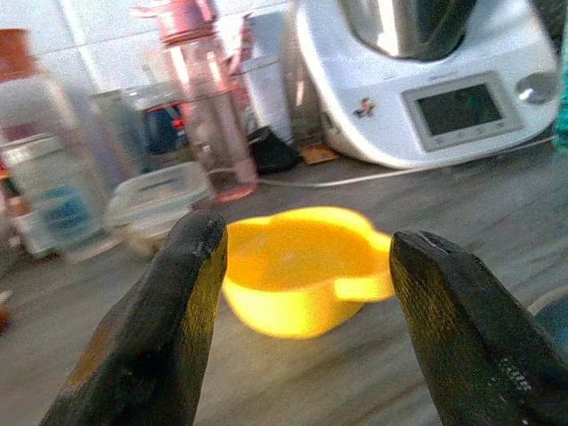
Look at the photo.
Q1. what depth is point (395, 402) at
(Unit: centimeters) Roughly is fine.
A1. Roughly 18 centimeters.

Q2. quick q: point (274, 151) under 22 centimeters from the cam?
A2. No

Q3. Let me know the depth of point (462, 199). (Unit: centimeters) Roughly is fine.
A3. It's roughly 36 centimeters from the lens.

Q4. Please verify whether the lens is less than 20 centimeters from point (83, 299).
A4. No

